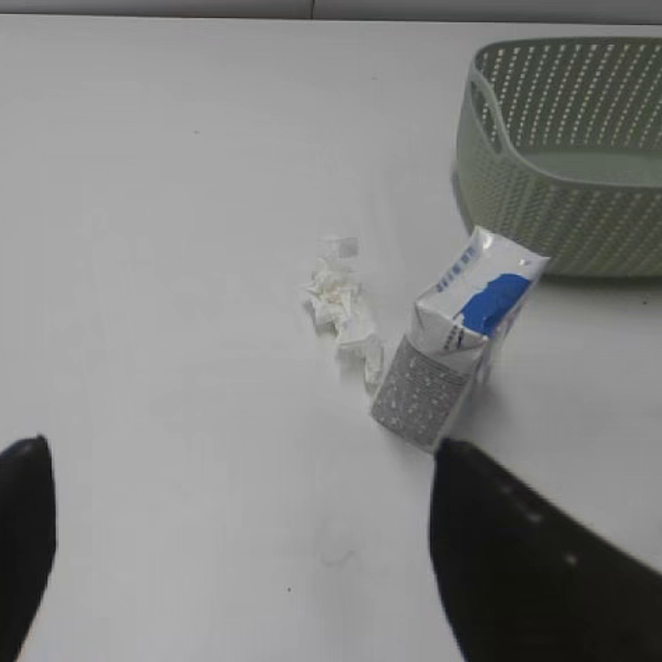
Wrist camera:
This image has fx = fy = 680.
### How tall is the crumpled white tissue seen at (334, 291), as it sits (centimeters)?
4.4

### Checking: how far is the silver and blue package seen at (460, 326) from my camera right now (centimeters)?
30.0

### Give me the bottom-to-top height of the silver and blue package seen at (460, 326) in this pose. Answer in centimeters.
10.7

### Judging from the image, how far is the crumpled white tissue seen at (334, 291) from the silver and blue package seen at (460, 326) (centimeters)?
12.6

